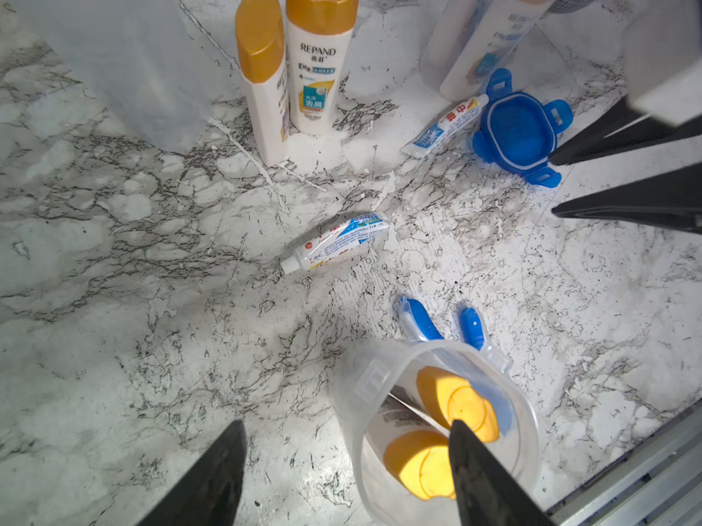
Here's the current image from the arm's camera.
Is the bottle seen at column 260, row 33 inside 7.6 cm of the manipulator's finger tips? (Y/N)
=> N
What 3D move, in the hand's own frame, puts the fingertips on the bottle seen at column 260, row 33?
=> left 4.1 cm, up 12.0 cm and forward 12.2 cm
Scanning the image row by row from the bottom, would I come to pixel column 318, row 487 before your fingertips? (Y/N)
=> Y
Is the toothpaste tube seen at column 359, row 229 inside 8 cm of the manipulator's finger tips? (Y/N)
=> N
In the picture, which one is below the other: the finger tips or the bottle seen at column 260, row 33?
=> the finger tips
